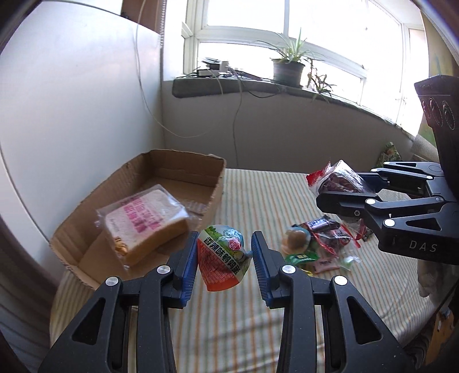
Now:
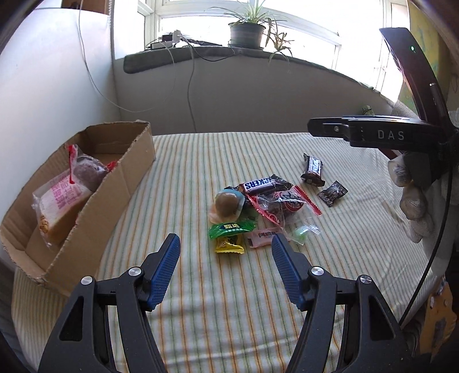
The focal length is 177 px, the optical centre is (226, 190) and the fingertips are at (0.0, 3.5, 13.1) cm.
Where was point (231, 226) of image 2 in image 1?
[302, 256]
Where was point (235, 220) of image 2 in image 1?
[303, 252]
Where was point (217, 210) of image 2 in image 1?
[288, 243]
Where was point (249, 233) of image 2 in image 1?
[314, 261]
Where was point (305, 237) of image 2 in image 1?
[350, 265]
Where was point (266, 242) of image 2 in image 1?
[325, 268]
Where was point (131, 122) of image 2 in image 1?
[204, 155]
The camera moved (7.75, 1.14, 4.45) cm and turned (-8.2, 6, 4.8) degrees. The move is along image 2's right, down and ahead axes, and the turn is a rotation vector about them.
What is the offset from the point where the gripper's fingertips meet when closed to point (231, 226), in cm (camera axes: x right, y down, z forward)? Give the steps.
Match in image 1: (302, 256)
Lens distortion: too large to triangulate
Depth by eye ≈ 17.8 cm
Right of the camera = (x − centre x) × depth ÷ focal length = (231 − 226) × 17.8 ÷ 177 = 0.5 cm
Down from the camera = (y − centre y) × depth ÷ focal length = (226 − 190) × 17.8 ÷ 177 = 3.6 cm
From the fingertips = (right, down, depth) − fingertips = (0.5, 3.6, 17.8) − (0.0, 3.5, 13.1) = (0.5, 0.1, 4.7) cm
Would closing now pinch that exact spot? no
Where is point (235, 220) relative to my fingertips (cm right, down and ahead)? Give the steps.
Match in image 1: (303, 252)
Lens distortion: too large to triangulate
Depth by eye ≈ 19.2 cm
Right of the camera = (x − centre x) × depth ÷ focal length = (235 − 226) × 19.2 ÷ 177 = 1.0 cm
Down from the camera = (y − centre y) × depth ÷ focal length = (220 − 190) × 19.2 ÷ 177 = 3.3 cm
From the fingertips = (right, down, depth) − fingertips = (1.0, 3.3, 19.2) − (0.0, 3.5, 13.1) = (1.0, -0.2, 6.1) cm
Would closing now pinch that exact spot? no
